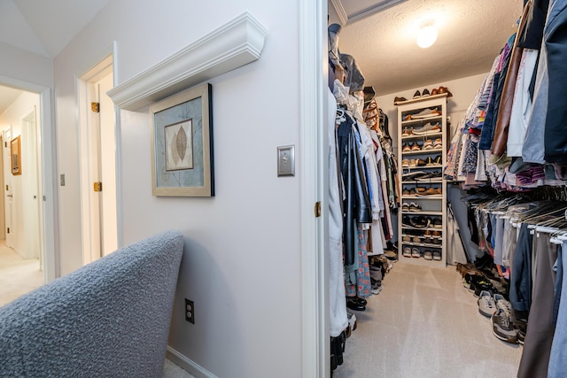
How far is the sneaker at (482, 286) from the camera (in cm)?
211.7
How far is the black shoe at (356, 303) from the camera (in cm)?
190.6
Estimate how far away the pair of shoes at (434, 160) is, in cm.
294.3
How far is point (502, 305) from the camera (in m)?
1.760
